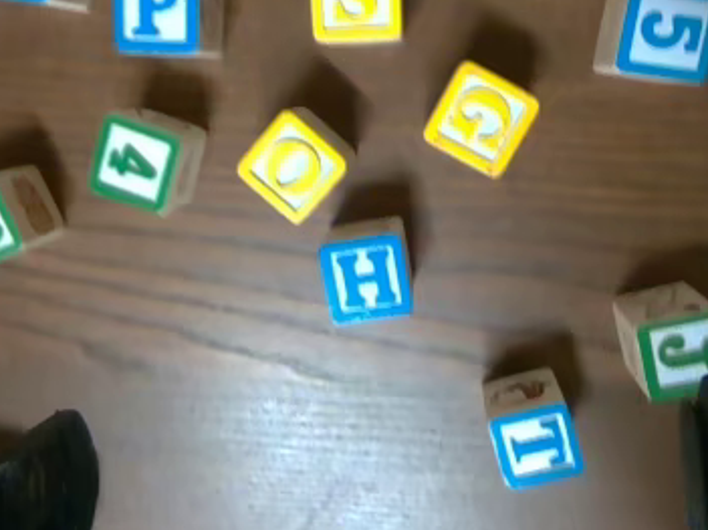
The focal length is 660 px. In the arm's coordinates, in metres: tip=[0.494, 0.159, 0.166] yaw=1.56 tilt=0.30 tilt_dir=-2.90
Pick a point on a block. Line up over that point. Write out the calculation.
Block: pixel (487, 111)
Where the gripper would land: (403, 252)
Error right in the image ≈ 0.027 m
Error up in the image ≈ 0.049 m
Image right, in the arm's axes = (cos(yaw), sin(yaw)) = (cos(1.56), sin(1.56)) = (0.011, 1.000)
Image up, in the arm's axes = (-sin(yaw), cos(yaw)) = (-1.000, 0.011)
Move = error right × image right + error up × image up = 0.027 × (0.011, 1.000) + 0.049 × (-1.000, 0.011) = (-0.049, 0.028) m
New position = tip + move = (0.494, 0.159) + (-0.049, 0.028) = (0.445, 0.187) m
Distance to move = √((-0.049)² + 0.028²) = 0.056 m
Lined up before moving (within 0.02 m)? 0.056 ≥ 0.02, so no
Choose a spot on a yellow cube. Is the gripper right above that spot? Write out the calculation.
Yellow cube: pixel (358, 7)
Where the gripper would land: (403, 252)
Error right in the image ≈ -0.016 m
Error up in the image ≈ 0.085 m
Image right, in the arm's axes = (cos(yaw), sin(yaw)) = (cos(1.56), sin(1.56)) = (0.011, 1.000)
Image up, in the arm's axes = (-sin(yaw), cos(yaw)) = (-1.000, 0.011)
Move = error right × image right + error up × image up = -0.016 × (0.011, 1.000) + 0.085 × (-1.000, 0.011) = (-0.085, -0.015) m
New position = tip + move = (0.494, 0.159) + (-0.085, -0.015) = (0.409, 0.144) m
Distance to move = √((-0.085)² + (-0.015)²) = 0.086 m
Lined up (within 0.02 m)? 0.086 ≥ 0.02, so no
